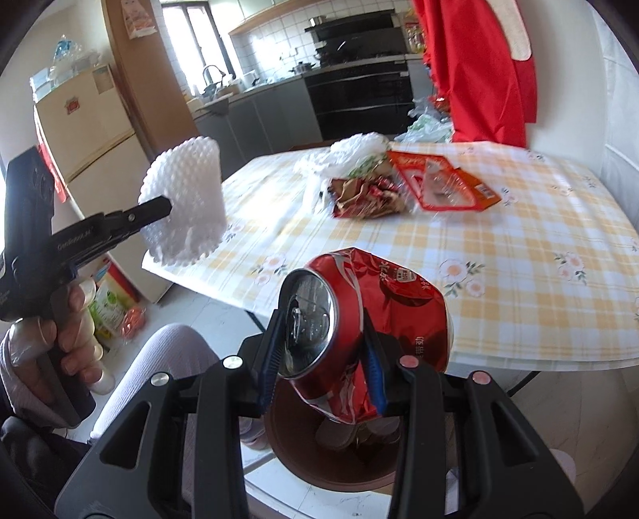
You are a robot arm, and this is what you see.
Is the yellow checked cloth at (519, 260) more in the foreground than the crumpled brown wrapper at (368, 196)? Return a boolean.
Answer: True
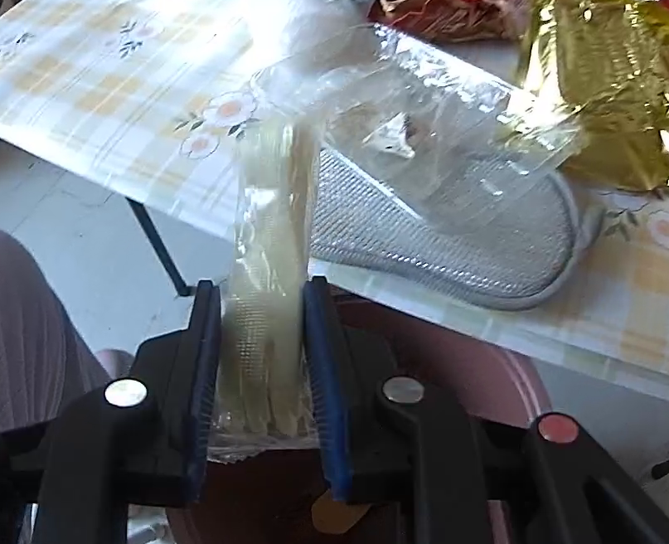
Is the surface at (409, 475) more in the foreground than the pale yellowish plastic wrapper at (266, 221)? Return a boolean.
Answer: True
